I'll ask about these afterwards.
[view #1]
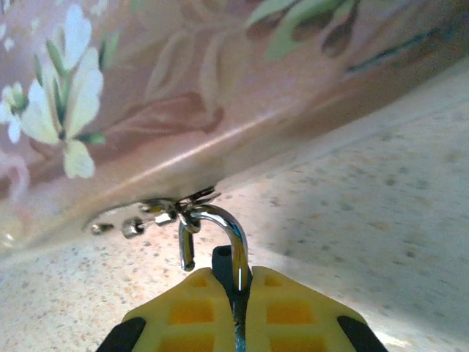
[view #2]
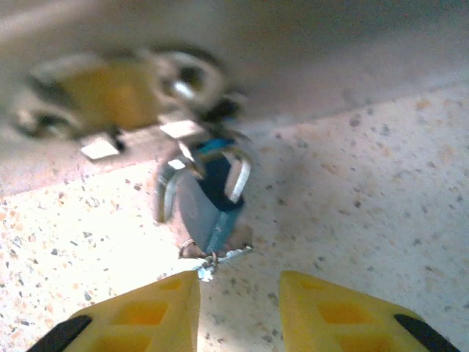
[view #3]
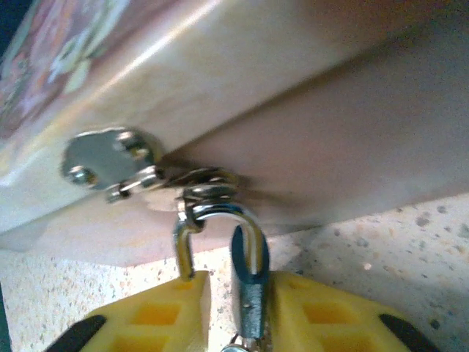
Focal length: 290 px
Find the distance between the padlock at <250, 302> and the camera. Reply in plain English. From the lens, the padlock at <250, 302> is about 7.8 cm away.
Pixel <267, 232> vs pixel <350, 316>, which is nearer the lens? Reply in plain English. Between pixel <267, 232> and pixel <350, 316>, the one closer to the camera is pixel <350, 316>.
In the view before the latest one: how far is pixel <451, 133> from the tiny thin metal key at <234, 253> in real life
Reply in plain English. The segment joining the tiny thin metal key at <234, 253> and pixel <451, 133> has a length of 8.2 cm.
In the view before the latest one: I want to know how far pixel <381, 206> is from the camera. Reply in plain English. Pixel <381, 206> has a depth from the camera of 9.5 cm.
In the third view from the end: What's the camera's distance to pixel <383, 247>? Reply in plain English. Pixel <383, 247> lies at roughly 10.8 cm from the camera.
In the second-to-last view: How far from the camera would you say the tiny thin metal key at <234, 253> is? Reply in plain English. From the lens, the tiny thin metal key at <234, 253> is about 10.5 cm away.
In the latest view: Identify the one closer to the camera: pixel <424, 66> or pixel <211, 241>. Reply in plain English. Of the two, pixel <424, 66> and pixel <211, 241>, the one nearest the camera is pixel <424, 66>.
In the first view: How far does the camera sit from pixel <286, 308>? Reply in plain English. From where the picture was taken, pixel <286, 308> is about 7.2 cm away.
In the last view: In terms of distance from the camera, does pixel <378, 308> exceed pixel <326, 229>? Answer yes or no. No.
